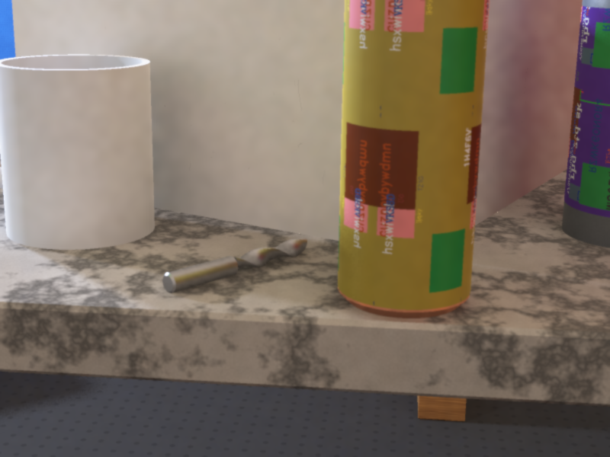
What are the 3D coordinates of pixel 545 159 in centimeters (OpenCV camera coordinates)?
(14.8, -4.3, 58.4)

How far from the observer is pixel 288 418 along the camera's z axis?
2.056 metres

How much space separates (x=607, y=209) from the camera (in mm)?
452

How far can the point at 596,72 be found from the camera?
0.444m

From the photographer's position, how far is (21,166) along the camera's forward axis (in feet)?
1.428

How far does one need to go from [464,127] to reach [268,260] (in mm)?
119

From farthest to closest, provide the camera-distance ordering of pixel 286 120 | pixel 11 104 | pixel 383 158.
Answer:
pixel 286 120
pixel 11 104
pixel 383 158

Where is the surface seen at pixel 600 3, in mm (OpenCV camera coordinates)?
(136, -104, 438)

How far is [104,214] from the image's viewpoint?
0.441m

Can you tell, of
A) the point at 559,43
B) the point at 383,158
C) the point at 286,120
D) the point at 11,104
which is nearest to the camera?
the point at 383,158

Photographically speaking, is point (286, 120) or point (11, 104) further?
point (286, 120)

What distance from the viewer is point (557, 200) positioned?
546mm

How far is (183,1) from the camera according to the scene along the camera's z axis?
47.6cm

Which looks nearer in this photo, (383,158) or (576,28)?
(383,158)

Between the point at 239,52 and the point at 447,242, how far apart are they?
0.169 m

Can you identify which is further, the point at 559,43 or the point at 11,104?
the point at 559,43

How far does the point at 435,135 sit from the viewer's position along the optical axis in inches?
13.36

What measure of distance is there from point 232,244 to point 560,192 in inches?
8.69

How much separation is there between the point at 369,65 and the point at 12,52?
138.32 inches

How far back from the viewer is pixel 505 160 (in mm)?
519

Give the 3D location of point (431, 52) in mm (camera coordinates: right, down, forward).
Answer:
(44, -62, 331)

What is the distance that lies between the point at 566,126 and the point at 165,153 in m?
0.267

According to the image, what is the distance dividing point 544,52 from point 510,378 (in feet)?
0.838
